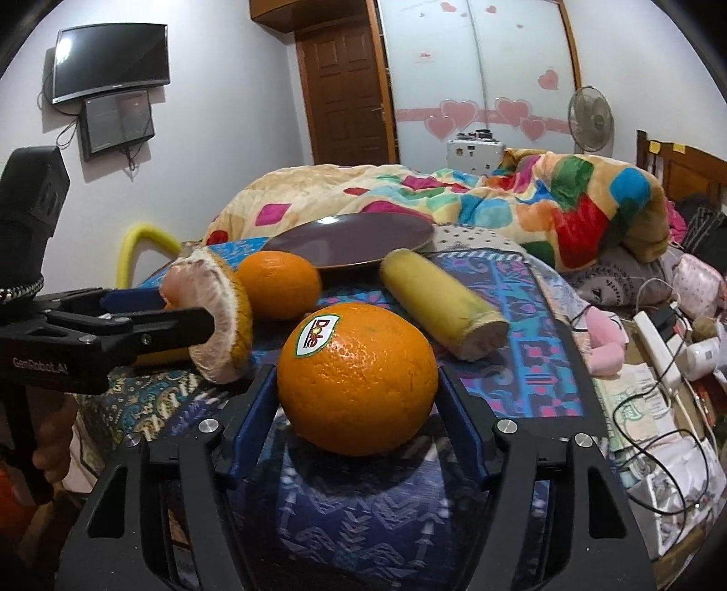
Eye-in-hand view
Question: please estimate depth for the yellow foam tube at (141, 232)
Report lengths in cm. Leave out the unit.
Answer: 103.1

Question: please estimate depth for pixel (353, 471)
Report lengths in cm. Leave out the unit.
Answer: 10.2

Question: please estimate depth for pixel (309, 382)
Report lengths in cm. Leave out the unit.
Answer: 8.5

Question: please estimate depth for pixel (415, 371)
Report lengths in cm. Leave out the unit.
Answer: 8.8

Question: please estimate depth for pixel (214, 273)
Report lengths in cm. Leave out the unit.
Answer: 15.8

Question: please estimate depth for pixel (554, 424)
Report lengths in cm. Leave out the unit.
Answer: 10.0

